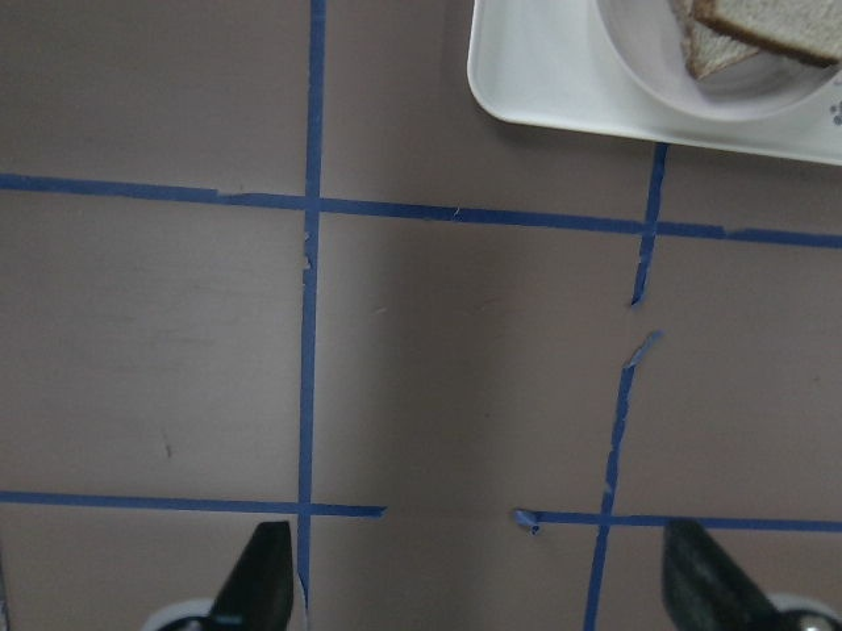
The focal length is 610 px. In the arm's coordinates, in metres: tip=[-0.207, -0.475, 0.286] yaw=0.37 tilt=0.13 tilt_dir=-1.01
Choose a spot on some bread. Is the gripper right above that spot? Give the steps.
Bread: at (803, 29)
Spot straight below the gripper: (432, 304)
Offset right in the image ≈ 0.228 m
Offset up in the image ≈ 0.179 m
Image right, in the arm's axes = (cos(yaw), sin(yaw)) = (cos(0.37), sin(0.37)) = (0.932, 0.362)
Image up, in the arm's axes = (-sin(yaw), cos(yaw)) = (-0.362, 0.932)
Move = offset right · image right + offset up · image up = 0.228 · (0.932, 0.362) + 0.179 · (-0.362, 0.932) = (0.148, 0.249) m
New position = tip + move = (-0.207, -0.475) + (0.148, 0.249) = (-0.059, -0.226) m
Length of the move = √(0.148² + 0.249²) = 0.290 m
Lined up (within 0.02 m)? 0.290 ≥ 0.02, so no
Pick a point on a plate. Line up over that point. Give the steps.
Plate: at (767, 84)
Spot straight below the gripper: (432, 304)
Offset right in the image ≈ 0.228 m
Offset up in the image ≈ 0.151 m
Image right, in the arm's axes = (cos(yaw), sin(yaw)) = (cos(0.37), sin(0.37)) = (0.932, 0.362)
Image up, in the arm's axes = (-sin(yaw), cos(yaw)) = (-0.362, 0.932)
Move = offset right · image right + offset up · image up = 0.228 · (0.932, 0.362) + 0.151 · (-0.362, 0.932) = (0.158, 0.223) m
New position = tip + move = (-0.207, -0.475) + (0.158, 0.223) = (-0.049, -0.252) m
Length of the move = √(0.158² + 0.223²) = 0.273 m
Lined up to begin with (within 0.02 m)? 0.273 ≥ 0.02, so no
